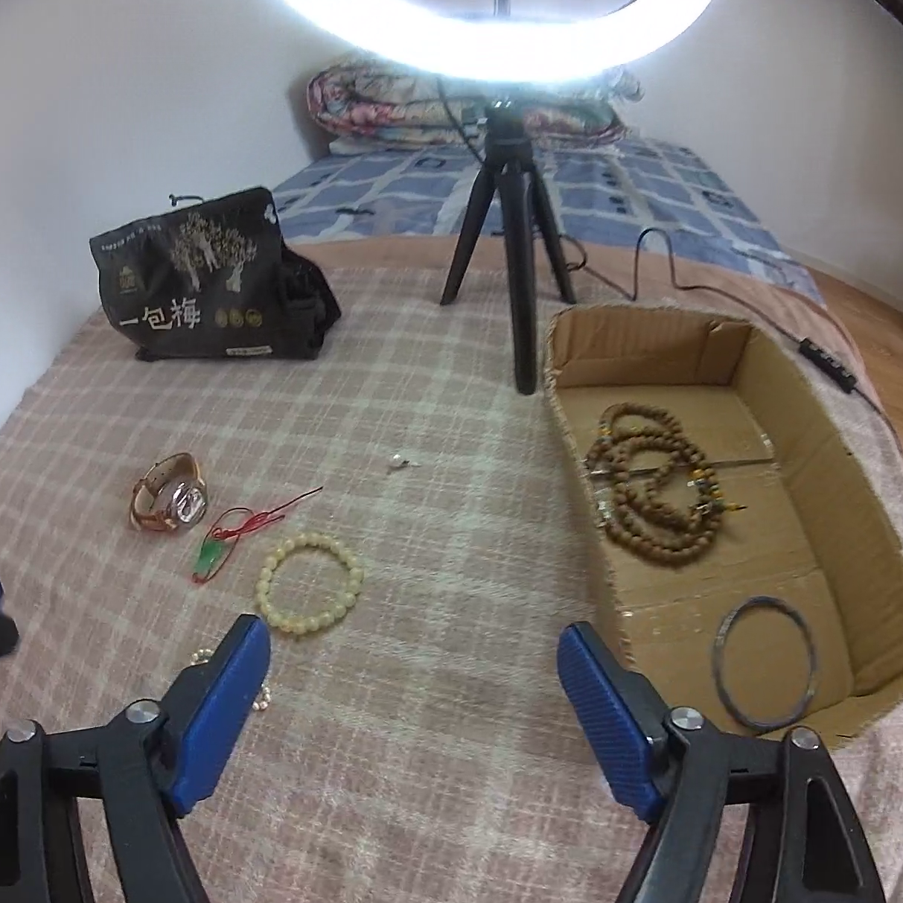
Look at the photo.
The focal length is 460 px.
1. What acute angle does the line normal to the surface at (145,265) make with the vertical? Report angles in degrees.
80
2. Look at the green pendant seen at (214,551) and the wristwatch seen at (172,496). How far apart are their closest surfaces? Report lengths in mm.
20
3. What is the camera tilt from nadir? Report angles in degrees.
40
